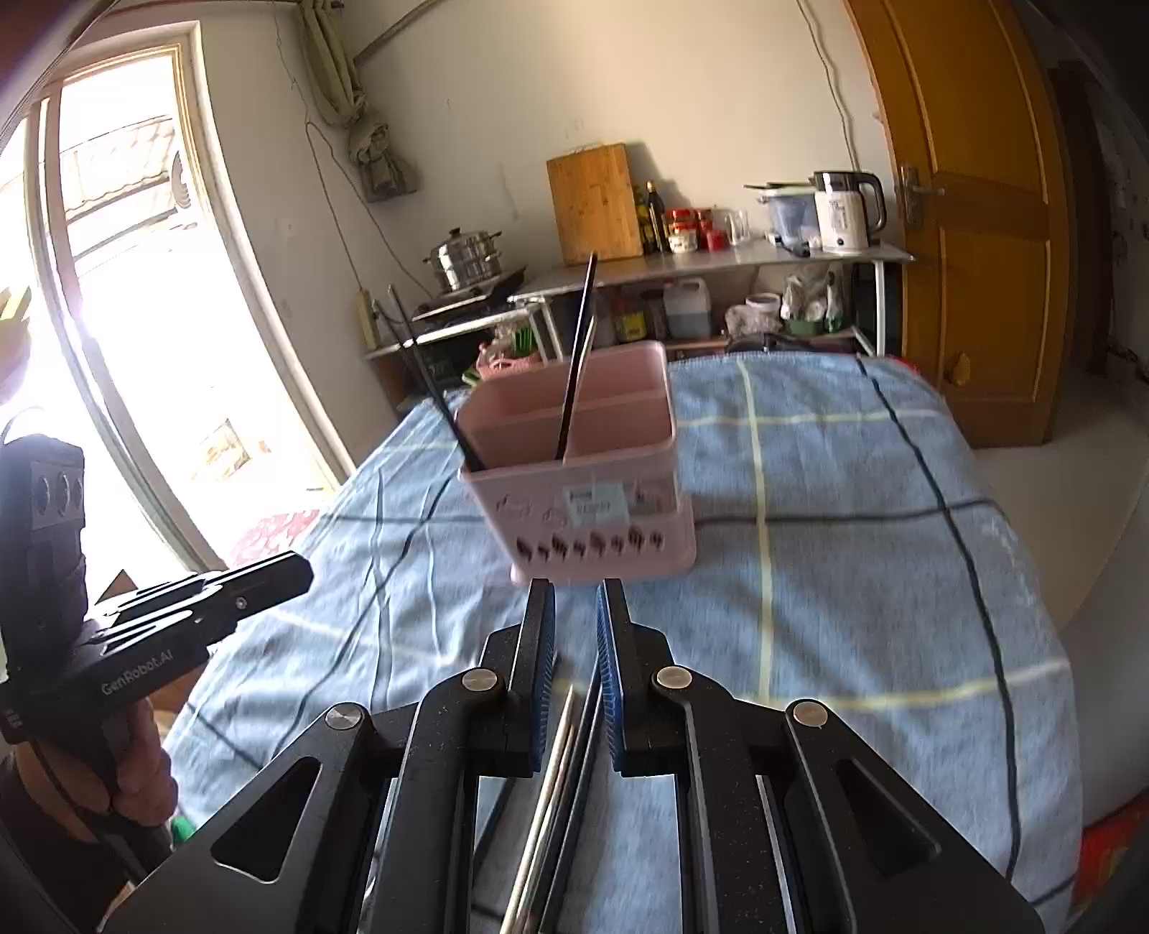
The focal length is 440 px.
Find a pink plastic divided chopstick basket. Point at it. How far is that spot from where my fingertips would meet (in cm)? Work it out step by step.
Where the fingertips would meet: pixel (575, 604), depth: about 12.9 cm
Pink plastic divided chopstick basket: pixel (608, 510), depth: about 28.9 cm
Forward = object depth - fingertip depth = 28.9 - 12.9 = 16.0 cm
Right of the fingertips: about 2.3 cm
Down from the fingertips: about -1.8 cm
Distance = sqrt(forward^2 + right^2 + down^2) = sqrt(16.0^2 + 2.3^2 + (-1.8)^2) = 16.3 cm
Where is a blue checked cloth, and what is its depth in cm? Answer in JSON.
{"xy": [859, 575], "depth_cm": 25.1}
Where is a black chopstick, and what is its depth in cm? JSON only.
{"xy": [472, 458], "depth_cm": 30.5}
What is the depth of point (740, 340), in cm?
132.7
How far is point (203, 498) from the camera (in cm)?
280.2
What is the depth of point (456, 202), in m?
1.51
